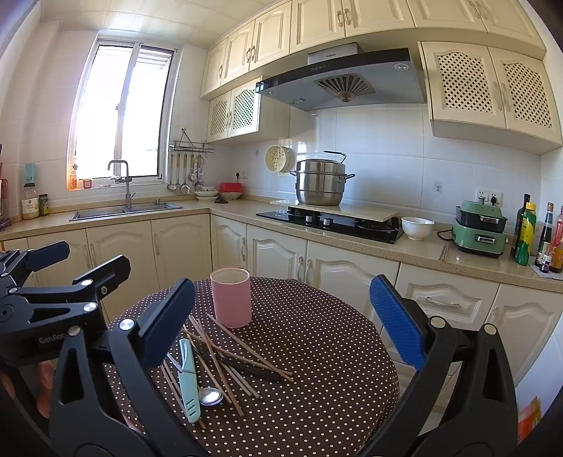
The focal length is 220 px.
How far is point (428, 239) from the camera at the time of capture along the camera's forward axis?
0.801 meters

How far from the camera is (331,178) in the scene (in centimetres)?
109.6

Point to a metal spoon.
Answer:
(210,396)

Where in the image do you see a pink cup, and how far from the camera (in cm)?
[231, 297], 39.0 cm

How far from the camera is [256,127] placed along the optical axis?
4.723 feet

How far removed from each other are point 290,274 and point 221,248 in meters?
0.594

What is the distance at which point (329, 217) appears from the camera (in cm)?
116.8

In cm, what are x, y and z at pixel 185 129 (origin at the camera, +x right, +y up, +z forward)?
(-89.4, 79.9, 172.8)

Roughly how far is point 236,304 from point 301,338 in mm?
145

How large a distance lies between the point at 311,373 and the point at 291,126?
166.6 cm

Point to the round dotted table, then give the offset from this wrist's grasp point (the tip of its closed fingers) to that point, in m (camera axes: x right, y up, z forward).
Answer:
(323, 368), offset (0.066, -0.219, 0.166)

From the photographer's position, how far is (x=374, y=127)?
119.6cm

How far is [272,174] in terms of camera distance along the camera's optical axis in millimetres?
1828

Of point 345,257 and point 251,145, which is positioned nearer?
point 345,257

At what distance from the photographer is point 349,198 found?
4.521ft

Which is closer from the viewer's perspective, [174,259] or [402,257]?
[402,257]

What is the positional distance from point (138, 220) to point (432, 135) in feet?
5.788

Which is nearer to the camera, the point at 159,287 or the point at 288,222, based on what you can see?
the point at 288,222

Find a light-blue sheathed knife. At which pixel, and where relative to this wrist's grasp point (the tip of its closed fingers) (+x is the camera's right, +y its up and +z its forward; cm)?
[188,379], offset (-14.6, -21.2, 10.9)

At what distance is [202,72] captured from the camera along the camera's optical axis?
66.64 inches

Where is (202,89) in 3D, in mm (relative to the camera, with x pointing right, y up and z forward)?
(-768, 1221, 1718)
